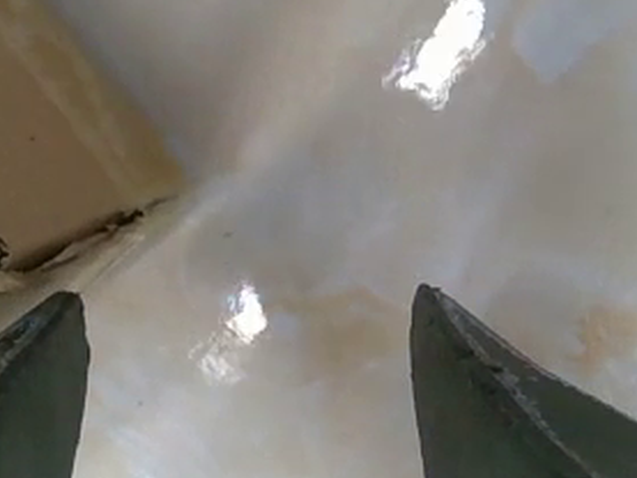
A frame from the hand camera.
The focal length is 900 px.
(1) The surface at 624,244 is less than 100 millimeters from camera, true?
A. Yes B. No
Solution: B
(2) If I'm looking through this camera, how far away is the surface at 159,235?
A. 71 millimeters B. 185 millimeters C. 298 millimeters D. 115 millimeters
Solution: B
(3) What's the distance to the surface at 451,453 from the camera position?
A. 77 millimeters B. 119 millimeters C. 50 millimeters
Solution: B
